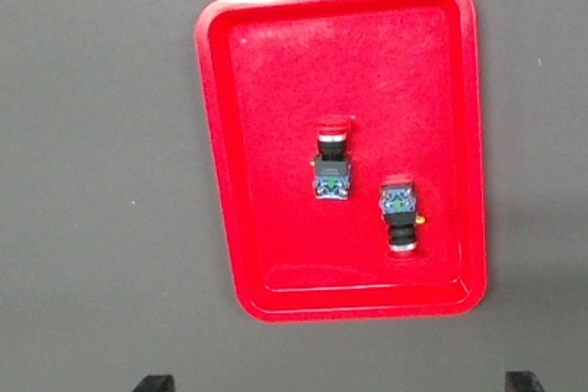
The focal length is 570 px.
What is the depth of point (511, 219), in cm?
58.5
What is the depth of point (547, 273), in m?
0.597
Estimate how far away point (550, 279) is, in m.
0.599
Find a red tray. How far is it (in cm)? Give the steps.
Position in the image: (382, 53)
Edge pixels: (215, 168), (479, 141)
Size in the image = √((479 - 215)² + (168 - 141)²) = 265 px
True size ≈ 26.7 cm
Distance = focal length × true size / size in the image = 570 × 26.7 / 265 = 57.4 cm
